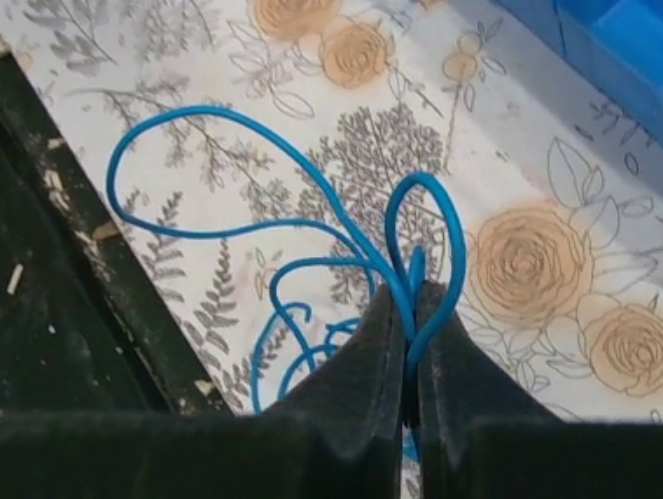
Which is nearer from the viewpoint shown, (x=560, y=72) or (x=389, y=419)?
(x=389, y=419)

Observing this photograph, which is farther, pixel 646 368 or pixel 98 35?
pixel 98 35

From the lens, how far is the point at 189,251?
0.881 feet

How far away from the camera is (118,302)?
0.942 ft

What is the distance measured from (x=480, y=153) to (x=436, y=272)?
0.044m

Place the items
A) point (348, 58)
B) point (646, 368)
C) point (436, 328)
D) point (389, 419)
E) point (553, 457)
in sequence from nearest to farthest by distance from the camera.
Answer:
point (553, 457) < point (389, 419) < point (436, 328) < point (646, 368) < point (348, 58)

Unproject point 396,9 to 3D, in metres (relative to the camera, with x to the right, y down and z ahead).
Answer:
(0.025, -0.092, 0.259)

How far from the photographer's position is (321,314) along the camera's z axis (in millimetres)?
241

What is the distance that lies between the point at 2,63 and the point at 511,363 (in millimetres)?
293

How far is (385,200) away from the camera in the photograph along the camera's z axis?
0.792 feet

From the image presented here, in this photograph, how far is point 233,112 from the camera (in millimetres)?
274

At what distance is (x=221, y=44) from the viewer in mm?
289

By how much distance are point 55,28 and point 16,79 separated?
0.039m

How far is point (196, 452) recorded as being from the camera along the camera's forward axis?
34 millimetres

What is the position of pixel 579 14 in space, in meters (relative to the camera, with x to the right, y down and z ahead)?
(0.065, -0.061, 0.170)

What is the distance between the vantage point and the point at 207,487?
0.033 meters

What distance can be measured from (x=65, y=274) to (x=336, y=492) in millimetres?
275

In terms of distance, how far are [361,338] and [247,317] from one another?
0.148m

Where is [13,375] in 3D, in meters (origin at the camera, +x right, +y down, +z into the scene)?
(-0.124, 0.049, 0.291)

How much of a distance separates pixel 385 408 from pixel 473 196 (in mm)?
157

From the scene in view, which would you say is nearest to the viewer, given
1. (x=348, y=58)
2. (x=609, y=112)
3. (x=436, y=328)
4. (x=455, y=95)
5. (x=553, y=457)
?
(x=553, y=457)

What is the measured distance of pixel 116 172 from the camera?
0.959 feet
